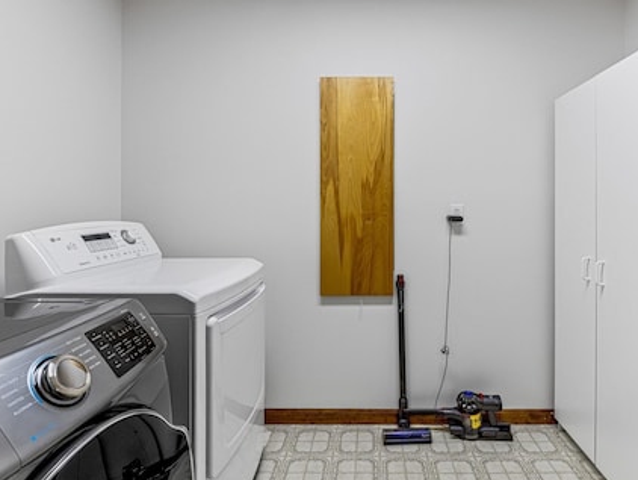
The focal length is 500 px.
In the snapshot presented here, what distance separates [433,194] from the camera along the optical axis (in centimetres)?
285

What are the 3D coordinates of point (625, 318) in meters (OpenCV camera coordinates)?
(1.22, 0.31, 2.00)

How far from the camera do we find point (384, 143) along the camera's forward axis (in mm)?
2807

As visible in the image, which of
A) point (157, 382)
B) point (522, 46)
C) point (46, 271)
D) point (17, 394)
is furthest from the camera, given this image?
point (522, 46)

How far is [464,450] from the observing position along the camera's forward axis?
2.66 meters

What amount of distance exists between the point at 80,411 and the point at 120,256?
1.45m

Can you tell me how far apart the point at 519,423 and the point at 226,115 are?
95.5 inches

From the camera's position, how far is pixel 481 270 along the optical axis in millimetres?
2876

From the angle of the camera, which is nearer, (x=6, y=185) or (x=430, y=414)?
(x=6, y=185)

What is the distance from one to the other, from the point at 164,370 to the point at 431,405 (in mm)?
2068

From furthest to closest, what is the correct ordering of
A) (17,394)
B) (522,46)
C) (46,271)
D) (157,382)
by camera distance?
(522,46), (46,271), (157,382), (17,394)

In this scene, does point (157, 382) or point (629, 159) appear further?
point (629, 159)

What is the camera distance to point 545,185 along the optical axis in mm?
2822

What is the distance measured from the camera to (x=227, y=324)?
1.80m

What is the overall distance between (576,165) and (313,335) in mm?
1676

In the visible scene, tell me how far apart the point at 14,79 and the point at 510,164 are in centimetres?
245

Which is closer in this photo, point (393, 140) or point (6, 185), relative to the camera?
point (6, 185)

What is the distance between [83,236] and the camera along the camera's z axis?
2116 millimetres

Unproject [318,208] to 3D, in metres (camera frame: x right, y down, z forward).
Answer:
(0.00, -0.19, 2.90)

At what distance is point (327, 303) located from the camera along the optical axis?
2955mm

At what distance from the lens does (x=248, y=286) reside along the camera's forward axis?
6.86 feet

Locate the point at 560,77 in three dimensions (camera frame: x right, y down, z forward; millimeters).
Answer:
(1377, -924, 2754)

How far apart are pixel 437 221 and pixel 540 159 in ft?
2.26
